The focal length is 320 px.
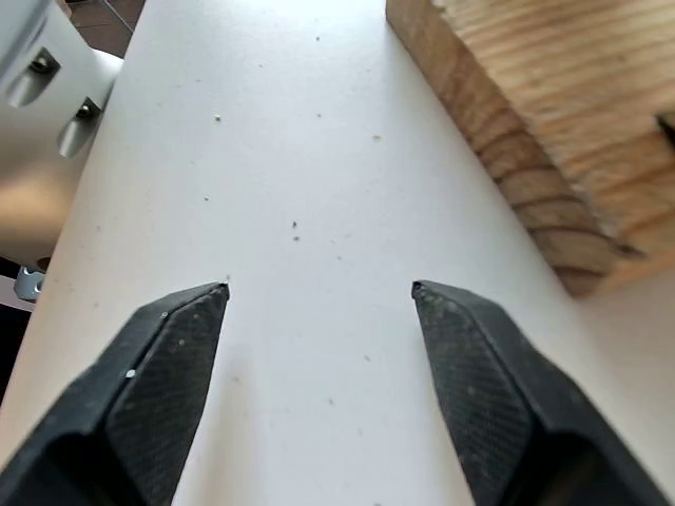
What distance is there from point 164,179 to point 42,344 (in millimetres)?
81

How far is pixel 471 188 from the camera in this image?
0.426ft

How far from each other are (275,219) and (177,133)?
73 mm

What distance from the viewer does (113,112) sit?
16.5cm

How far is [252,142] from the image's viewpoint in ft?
0.493

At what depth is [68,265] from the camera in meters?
0.134

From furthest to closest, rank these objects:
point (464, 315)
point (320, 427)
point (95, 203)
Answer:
point (95, 203)
point (320, 427)
point (464, 315)

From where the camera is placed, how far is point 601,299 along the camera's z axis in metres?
0.107

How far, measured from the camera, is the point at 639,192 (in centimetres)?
8.4

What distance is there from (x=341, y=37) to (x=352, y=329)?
0.513 ft

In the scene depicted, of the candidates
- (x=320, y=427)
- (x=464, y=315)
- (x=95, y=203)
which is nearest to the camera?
(x=464, y=315)

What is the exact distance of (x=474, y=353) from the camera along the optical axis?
0.066 metres

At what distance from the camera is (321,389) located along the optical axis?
107 millimetres

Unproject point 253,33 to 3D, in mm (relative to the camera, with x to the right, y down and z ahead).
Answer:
(-44, -133, 180)

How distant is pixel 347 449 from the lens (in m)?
0.100

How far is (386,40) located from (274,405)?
0.181 m

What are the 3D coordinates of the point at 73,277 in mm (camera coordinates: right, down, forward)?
(-106, 3, 131)

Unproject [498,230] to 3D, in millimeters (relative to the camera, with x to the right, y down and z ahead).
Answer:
(63, -15, 122)

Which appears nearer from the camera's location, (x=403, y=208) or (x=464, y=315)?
(x=464, y=315)

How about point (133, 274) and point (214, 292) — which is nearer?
point (214, 292)

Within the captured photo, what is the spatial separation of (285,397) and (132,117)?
0.157m

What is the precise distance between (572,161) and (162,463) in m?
0.124
